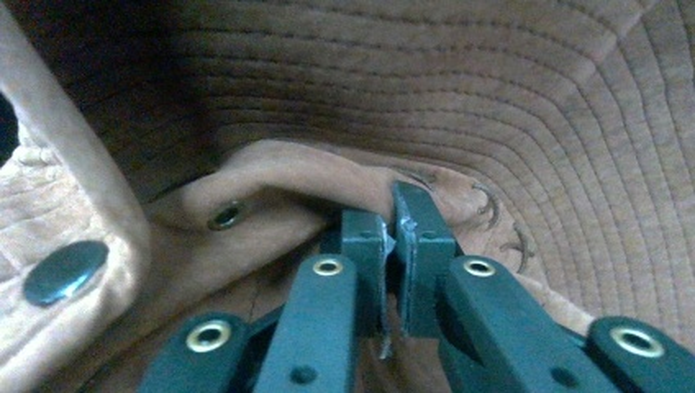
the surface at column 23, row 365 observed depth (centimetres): 7.0
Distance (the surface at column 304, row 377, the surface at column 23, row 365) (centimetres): 6.1
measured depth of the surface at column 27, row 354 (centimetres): 7.0
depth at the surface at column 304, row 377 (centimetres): 5.2
